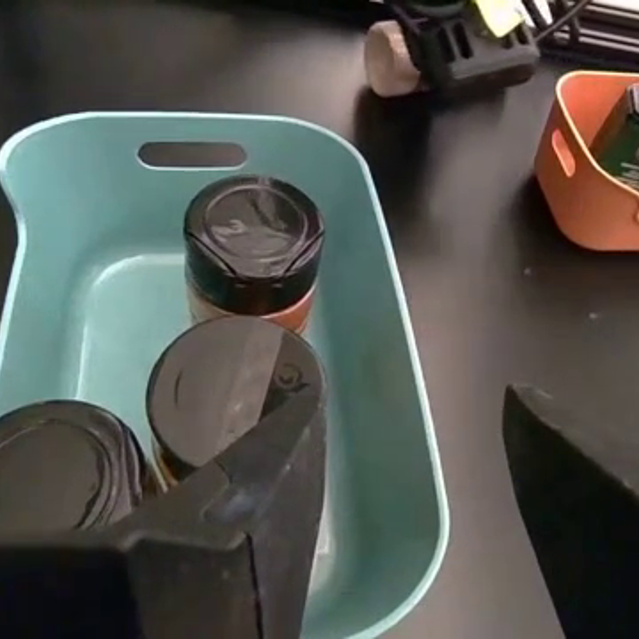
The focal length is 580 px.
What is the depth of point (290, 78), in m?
0.397
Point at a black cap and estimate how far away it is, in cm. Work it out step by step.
Position in the image: (254, 222)
Opposite edges: (187, 244), (320, 244)
Apparent span = 320 − 187 = 133 px
Actual span ≈ 4.0 cm
Distance = focal length × actual span ÷ apparent span = 580 × 4.0 ÷ 133 = 17.4 cm
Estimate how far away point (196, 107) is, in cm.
36.6
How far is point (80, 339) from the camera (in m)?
0.264
